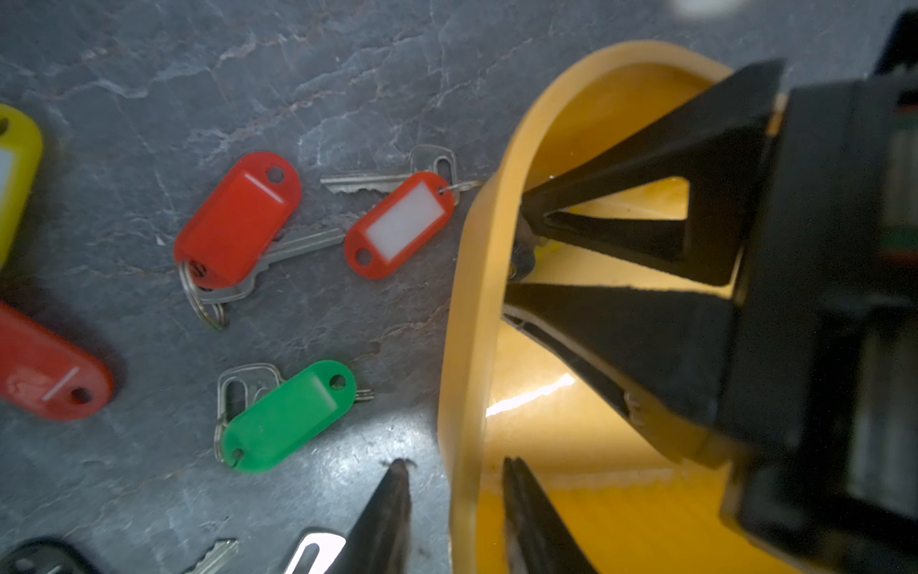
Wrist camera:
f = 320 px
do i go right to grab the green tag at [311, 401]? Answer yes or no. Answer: No.
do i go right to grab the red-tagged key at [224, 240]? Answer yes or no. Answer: No.
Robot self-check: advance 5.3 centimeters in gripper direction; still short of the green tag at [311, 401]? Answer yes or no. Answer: No.
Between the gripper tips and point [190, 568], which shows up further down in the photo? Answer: Point [190, 568].
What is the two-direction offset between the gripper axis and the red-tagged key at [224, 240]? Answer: 7.8 centimeters left / 5.3 centimeters up.
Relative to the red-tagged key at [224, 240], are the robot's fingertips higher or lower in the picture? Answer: Lower.
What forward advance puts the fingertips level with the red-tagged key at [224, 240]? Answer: Roughly 4.1 centimeters.
